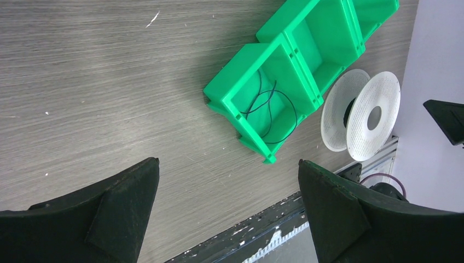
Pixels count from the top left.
(1) Quick check: fingertips to the green plastic bin near (x=229, y=99), along the approach axis, how far? Use inches.
Solution: 5.1 inches
